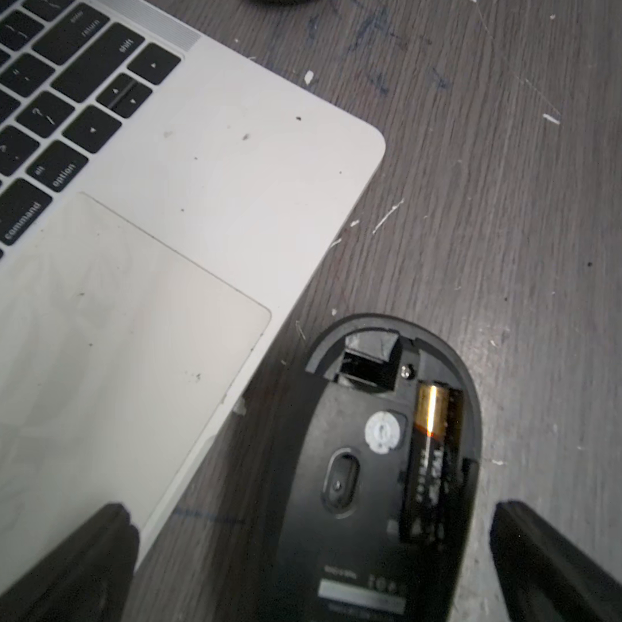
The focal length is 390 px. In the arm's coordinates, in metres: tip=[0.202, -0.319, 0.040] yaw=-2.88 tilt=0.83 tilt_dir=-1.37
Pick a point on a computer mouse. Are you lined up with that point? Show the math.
Computer mouse: pixel (372, 483)
Spot straight below the gripper: (306, 525)
Gap right in the picture ≈ 0.017 m
Gap up in the picture ≈ 0.009 m
Picture right, in the arm's axes = (cos(yaw), sin(yaw)) = (cos(-2.88), sin(-2.88)) = (-0.966, -0.259)
Picture up, in the arm's axes = (-sin(yaw), cos(yaw)) = (0.259, -0.966)
Move = gap right * picture right + gap up * picture up = 0.017 * (-0.966, -0.259) + 0.009 * (0.259, -0.966) = (-0.014, -0.013) m
Goal = tip + move = (0.202, -0.319) + (-0.014, -0.013) = (0.188, -0.332) m
Length of the move = sqrt((-0.014)^2 + (-0.013)^2) = 0.019 m
Lined up (within 0.02 m)? 0.019 < 0.02, so yes
